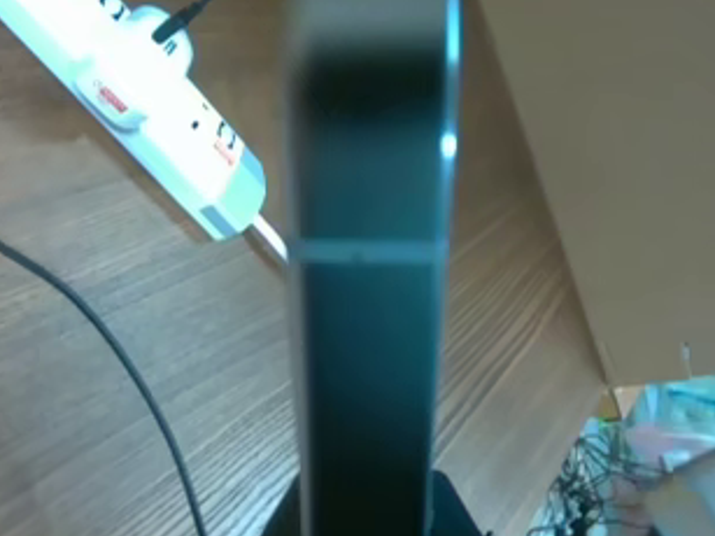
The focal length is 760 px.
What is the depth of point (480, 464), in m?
0.710
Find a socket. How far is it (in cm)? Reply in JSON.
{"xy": [131, 80], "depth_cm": 41.5}
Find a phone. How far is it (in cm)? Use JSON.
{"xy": [376, 150], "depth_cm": 4.8}
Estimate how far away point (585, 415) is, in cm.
91.2
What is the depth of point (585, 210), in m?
0.922
